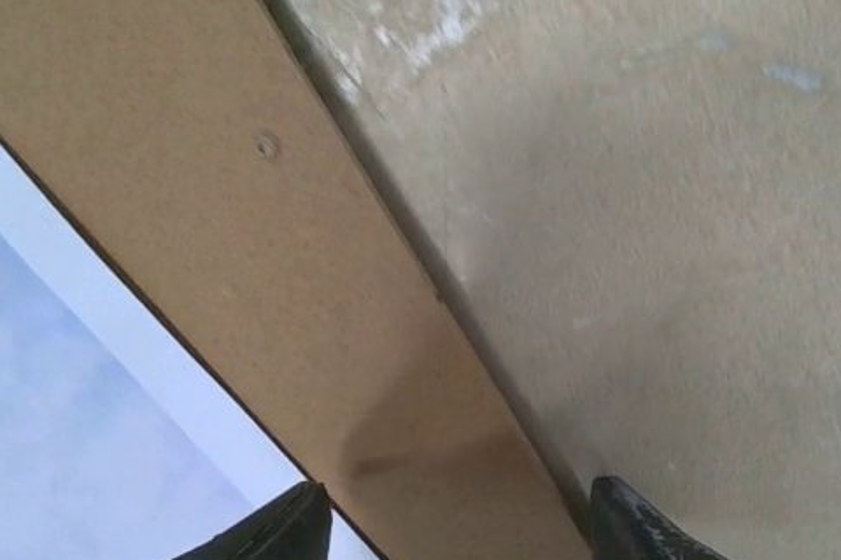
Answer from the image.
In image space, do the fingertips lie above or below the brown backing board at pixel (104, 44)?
below
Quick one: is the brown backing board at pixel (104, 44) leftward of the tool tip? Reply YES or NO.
YES
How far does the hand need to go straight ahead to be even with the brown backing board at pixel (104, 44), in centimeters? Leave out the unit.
6.2
